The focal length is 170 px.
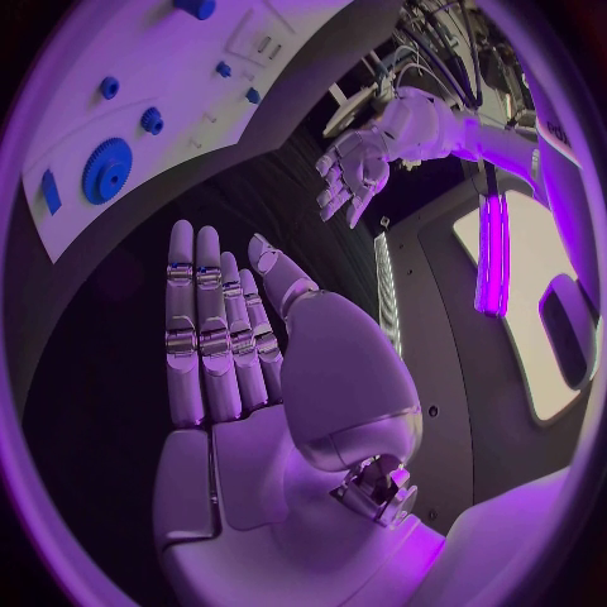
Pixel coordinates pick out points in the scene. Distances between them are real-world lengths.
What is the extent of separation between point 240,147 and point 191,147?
0.203m

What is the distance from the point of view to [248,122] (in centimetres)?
28.5

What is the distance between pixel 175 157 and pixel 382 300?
7.264 ft

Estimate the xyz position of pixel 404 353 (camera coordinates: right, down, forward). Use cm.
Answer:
(105.6, 40.2, 148.9)

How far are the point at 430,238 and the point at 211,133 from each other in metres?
2.803

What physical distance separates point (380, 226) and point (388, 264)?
0.847 m

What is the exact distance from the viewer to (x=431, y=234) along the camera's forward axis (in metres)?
2.017

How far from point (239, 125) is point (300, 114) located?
345 millimetres

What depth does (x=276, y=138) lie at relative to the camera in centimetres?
50.6

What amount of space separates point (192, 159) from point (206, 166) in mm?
65

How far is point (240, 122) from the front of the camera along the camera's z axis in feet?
0.858

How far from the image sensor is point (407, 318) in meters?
1.687

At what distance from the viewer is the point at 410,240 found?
7.549ft

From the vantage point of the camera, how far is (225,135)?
0.260 m

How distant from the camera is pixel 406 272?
2.053m

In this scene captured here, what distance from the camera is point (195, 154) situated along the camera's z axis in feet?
0.739

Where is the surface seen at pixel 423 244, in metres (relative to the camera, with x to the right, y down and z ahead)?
(1.836, -0.689, 2.067)

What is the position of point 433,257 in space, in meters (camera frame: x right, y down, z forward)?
(1.789, -0.486, 1.821)
